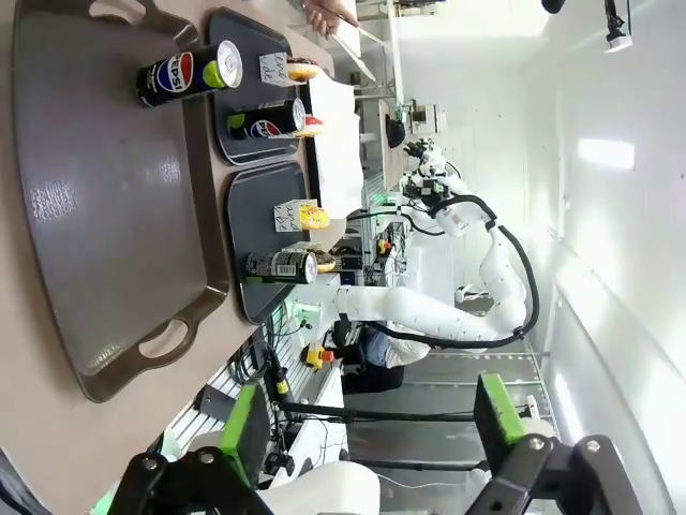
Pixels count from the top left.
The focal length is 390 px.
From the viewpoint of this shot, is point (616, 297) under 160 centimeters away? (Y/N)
N

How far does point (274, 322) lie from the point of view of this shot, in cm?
About 109.8 centimeters.

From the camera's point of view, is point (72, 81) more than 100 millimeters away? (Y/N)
Y

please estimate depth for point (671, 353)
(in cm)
The camera is 151.7 centimeters from point (671, 353).

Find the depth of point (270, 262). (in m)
Somewhere near 0.646 meters.

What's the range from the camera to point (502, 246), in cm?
The depth is 113.6 centimeters.

